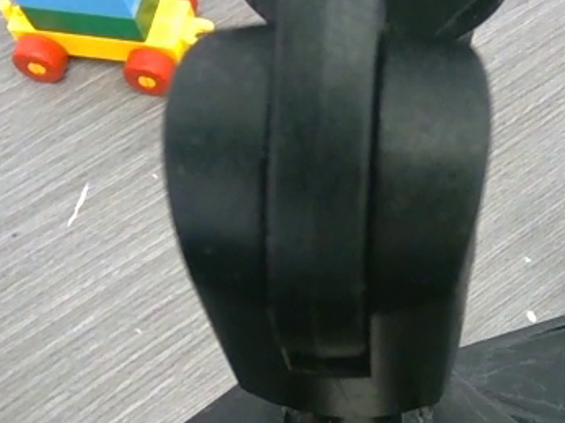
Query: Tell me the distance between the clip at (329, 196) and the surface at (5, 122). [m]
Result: 0.394 metres
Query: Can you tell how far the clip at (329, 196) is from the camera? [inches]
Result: 2.1 inches
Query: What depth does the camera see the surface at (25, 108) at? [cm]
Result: 41.6 centimetres
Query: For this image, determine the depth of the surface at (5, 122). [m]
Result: 0.413 metres
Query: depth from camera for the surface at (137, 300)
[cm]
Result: 35.8 centimetres
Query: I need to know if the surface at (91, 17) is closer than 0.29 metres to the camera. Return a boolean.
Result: False
